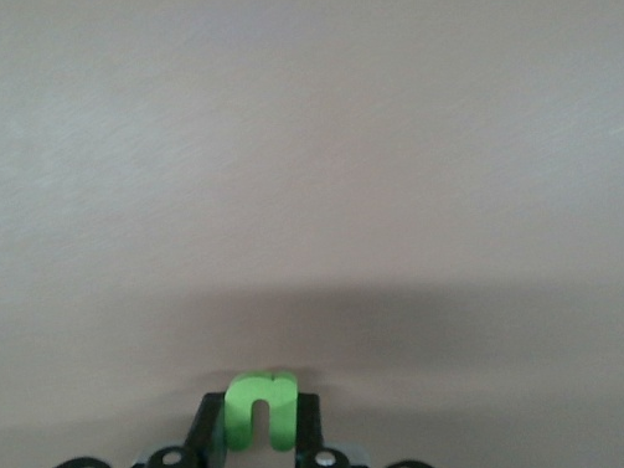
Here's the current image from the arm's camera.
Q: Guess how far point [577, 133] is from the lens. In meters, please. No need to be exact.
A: 0.19 meters
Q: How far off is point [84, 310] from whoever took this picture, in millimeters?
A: 168 millimeters
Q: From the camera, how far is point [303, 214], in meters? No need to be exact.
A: 0.18 meters
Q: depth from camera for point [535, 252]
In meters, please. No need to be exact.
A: 0.19 meters
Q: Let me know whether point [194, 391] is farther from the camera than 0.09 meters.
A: yes
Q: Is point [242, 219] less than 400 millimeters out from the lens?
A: yes
